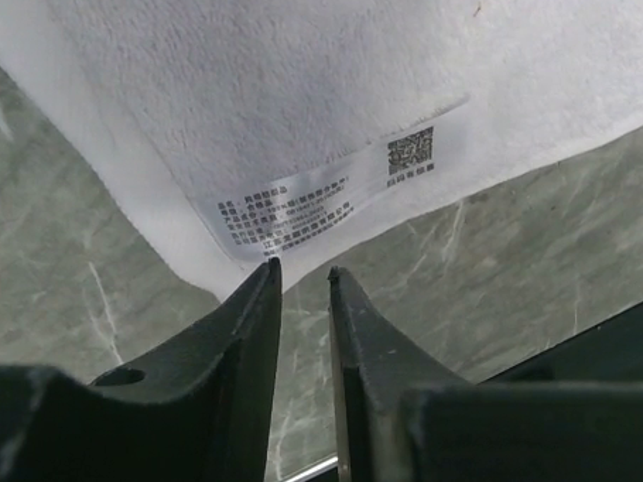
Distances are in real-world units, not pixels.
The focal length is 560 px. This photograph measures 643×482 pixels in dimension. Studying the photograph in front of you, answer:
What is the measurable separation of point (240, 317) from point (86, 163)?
3.01 inches

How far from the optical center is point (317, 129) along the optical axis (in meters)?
0.164

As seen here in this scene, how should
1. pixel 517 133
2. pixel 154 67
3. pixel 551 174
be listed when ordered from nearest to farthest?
pixel 154 67, pixel 517 133, pixel 551 174

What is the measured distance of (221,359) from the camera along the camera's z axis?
0.278 feet

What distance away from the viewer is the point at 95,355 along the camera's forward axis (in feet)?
0.675

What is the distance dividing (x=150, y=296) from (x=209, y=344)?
0.360 feet

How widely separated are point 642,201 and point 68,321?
23.7 centimetres

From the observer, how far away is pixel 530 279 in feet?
0.840

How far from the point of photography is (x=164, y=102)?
0.146 meters

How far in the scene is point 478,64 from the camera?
0.162 meters

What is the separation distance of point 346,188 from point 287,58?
0.052 m

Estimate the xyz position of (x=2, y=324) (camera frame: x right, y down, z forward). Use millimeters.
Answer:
(-104, 27, 182)

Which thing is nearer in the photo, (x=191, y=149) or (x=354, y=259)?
(x=191, y=149)

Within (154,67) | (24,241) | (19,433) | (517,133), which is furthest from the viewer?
(517,133)

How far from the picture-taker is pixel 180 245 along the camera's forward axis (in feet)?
0.592

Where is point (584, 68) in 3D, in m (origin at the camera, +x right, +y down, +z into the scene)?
(0.083, -0.055, 0.170)

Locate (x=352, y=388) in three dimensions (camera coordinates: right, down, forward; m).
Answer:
(0.004, 0.020, 0.075)

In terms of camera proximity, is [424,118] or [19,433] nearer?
[19,433]

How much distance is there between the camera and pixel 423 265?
225 mm

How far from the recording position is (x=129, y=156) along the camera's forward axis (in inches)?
6.05

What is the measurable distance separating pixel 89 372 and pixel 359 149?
13.2 cm

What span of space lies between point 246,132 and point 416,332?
0.141 meters

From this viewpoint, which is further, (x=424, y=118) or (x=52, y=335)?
(x=52, y=335)
